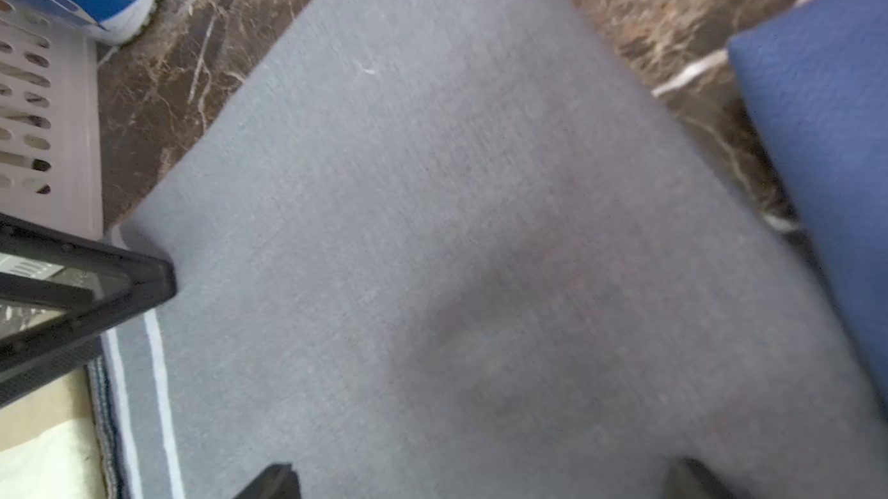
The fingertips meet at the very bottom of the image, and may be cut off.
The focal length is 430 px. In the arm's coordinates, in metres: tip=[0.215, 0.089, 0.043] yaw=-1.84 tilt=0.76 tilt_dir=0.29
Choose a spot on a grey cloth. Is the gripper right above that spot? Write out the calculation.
Grey cloth: pixel (487, 308)
Spot straight below the gripper: (509, 467)
Offset right in the picture ~ -0.006 m
Offset up in the picture ~ 0.038 m
Picture right, in the arm's axes = (cos(yaw), sin(yaw)) = (cos(-1.84), sin(-1.84)) = (-0.266, -0.964)
Picture up, in the arm's axes = (-sin(yaw), cos(yaw)) = (0.964, -0.266)
Move = offset right * picture right + offset up * picture up = -0.006 * (-0.266, -0.964) + 0.038 * (0.964, -0.266) = (0.038, -0.004) m
Goal = tip + move = (0.215, 0.089) + (0.038, -0.004) = (0.253, 0.085) m
Length of the move = sqrt(0.038**2 + (-0.004)**2) = 0.038 m
Lined up (within 0.02 m)? 0.038 >= 0.02, so no
